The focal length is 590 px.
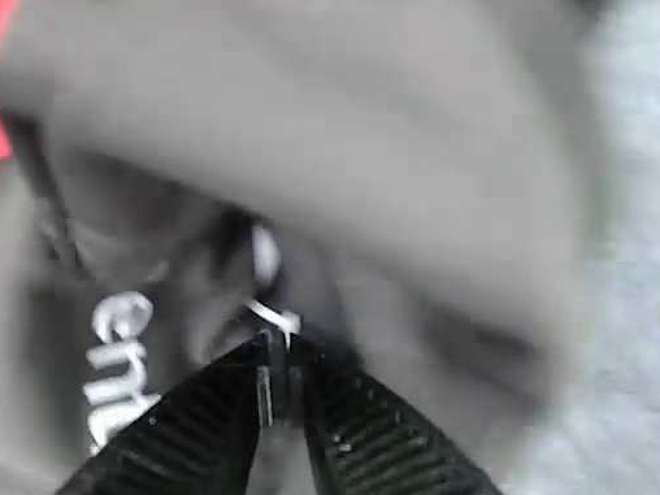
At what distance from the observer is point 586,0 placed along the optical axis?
14.0cm

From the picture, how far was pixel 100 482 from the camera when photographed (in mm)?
83

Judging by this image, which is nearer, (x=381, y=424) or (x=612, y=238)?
(x=381, y=424)

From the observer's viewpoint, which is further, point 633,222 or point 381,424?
point 633,222

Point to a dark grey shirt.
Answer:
(338, 104)

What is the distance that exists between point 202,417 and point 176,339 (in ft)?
0.170

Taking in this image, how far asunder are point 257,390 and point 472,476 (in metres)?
0.047

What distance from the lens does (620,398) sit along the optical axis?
170 mm

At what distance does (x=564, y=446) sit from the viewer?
0.173 m

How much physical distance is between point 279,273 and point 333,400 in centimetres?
4.8

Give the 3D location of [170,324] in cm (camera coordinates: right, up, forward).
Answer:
(-4.0, -1.9, 14.8)

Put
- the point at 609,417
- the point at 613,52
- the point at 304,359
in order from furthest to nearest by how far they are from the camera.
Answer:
the point at 609,417 → the point at 613,52 → the point at 304,359

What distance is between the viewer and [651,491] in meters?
0.180

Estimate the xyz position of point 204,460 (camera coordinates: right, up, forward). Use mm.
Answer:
(-19, -33, 90)

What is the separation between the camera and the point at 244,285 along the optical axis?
0.146 meters

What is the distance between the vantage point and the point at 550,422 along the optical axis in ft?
0.556

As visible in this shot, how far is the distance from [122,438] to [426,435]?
48 mm

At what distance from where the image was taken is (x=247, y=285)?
146 millimetres
